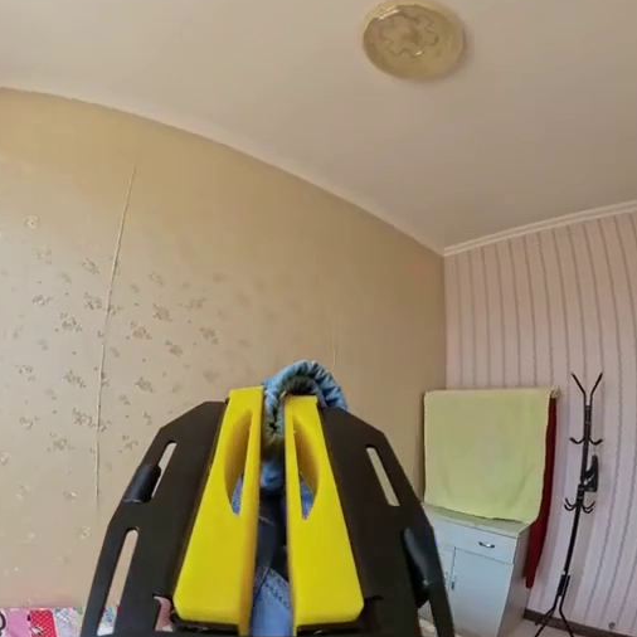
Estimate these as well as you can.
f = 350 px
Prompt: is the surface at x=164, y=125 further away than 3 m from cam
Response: no

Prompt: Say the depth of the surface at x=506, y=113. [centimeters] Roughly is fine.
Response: Estimated at 177 cm.

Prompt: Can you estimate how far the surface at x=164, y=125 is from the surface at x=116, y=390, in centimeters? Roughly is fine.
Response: Around 152 cm.

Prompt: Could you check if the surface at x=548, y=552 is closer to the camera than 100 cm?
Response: no

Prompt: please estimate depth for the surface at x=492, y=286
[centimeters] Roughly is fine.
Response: Roughly 295 cm from the viewpoint.

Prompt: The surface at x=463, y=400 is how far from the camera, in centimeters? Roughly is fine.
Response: 259 cm, roughly.

